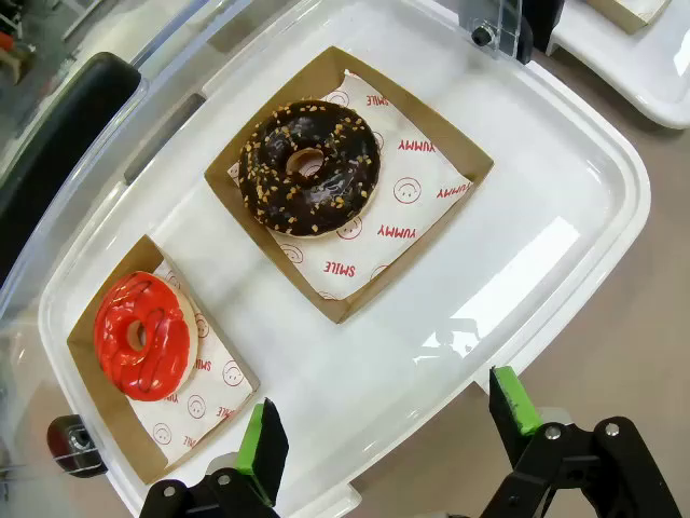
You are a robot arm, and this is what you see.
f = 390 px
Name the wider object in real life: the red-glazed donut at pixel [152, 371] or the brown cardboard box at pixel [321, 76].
brown cardboard box
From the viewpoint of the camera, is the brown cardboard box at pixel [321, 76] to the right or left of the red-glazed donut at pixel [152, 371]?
right
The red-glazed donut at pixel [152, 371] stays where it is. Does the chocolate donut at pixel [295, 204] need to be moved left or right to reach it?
left
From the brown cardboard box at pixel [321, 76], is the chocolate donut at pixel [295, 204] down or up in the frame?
down
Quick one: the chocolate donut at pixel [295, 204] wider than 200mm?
no
